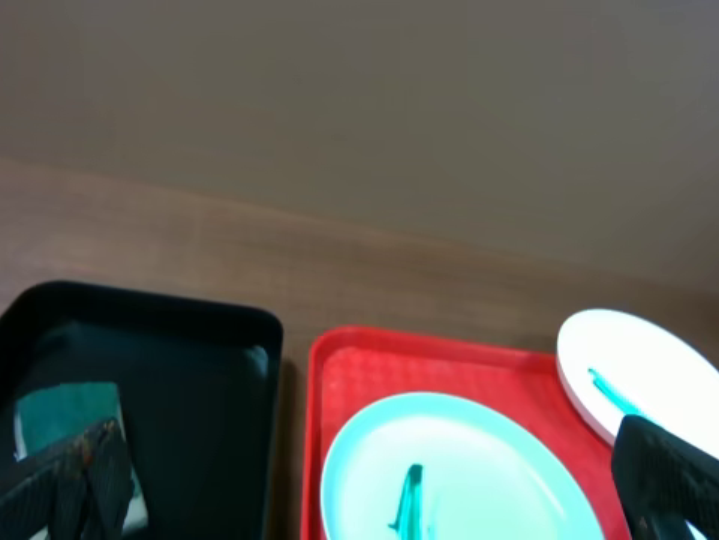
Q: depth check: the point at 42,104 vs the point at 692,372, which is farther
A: point at 42,104
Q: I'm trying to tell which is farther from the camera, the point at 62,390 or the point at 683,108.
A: point at 683,108
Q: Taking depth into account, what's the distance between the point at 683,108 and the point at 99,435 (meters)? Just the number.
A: 0.70
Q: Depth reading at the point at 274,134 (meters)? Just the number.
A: 0.58
